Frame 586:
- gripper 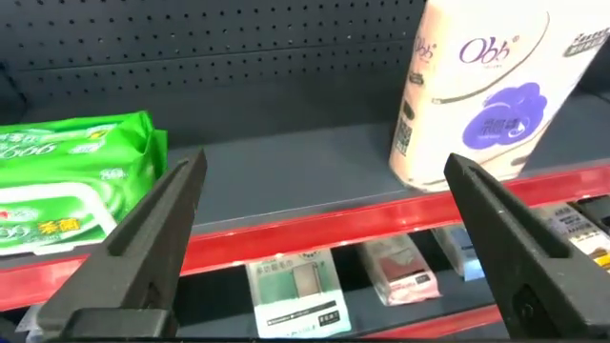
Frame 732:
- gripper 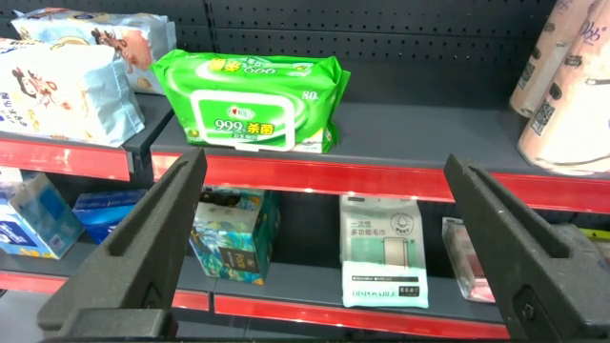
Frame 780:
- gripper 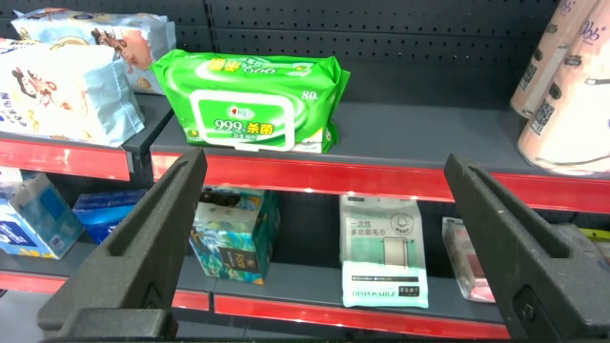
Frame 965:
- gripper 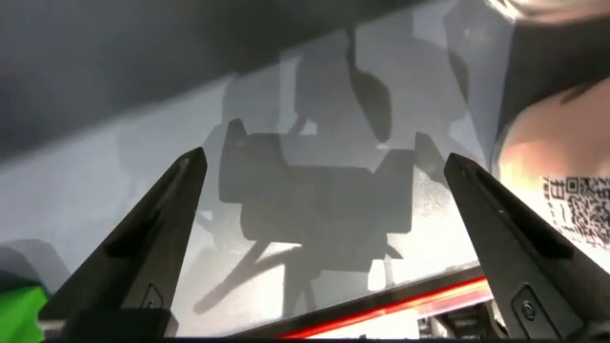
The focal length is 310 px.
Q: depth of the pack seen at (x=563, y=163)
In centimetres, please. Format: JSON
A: {"estimate_cm": 11.4}
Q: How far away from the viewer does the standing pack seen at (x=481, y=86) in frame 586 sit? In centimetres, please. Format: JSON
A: {"estimate_cm": 25.9}
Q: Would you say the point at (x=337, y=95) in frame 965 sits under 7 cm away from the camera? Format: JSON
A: {"estimate": false}
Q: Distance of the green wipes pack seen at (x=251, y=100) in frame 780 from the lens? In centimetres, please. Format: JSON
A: {"estimate_cm": 32.9}
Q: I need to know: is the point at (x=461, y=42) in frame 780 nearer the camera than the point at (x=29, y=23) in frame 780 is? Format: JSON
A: {"estimate": false}
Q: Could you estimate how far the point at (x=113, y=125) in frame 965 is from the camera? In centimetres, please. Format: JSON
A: {"estimate_cm": 18.1}
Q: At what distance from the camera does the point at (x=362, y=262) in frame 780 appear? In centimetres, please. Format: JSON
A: {"estimate_cm": 64.4}
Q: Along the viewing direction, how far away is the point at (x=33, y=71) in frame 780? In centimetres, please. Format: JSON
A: {"estimate_cm": 34.3}
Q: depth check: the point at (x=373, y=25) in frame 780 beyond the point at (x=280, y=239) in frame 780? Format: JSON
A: {"estimate": false}
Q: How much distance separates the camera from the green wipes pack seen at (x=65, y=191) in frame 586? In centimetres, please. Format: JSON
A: {"estimate_cm": 23.2}
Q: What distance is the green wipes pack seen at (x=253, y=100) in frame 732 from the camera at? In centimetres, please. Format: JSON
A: {"estimate_cm": 32.9}
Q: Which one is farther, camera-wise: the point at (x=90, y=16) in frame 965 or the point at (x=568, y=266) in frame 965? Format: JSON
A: {"estimate": "point at (x=90, y=16) in frame 965"}
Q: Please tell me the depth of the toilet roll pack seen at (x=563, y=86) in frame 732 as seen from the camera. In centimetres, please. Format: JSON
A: {"estimate_cm": 33.2}
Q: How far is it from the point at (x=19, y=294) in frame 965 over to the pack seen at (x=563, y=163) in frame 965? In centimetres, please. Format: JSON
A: {"estimate_cm": 27.1}
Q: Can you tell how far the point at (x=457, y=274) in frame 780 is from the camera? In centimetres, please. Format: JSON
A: {"estimate_cm": 69.3}
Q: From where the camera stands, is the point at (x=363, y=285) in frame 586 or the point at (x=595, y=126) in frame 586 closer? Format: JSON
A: {"estimate": "point at (x=595, y=126) in frame 586"}
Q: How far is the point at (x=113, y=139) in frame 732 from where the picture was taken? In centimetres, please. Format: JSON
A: {"estimate_cm": 38.5}
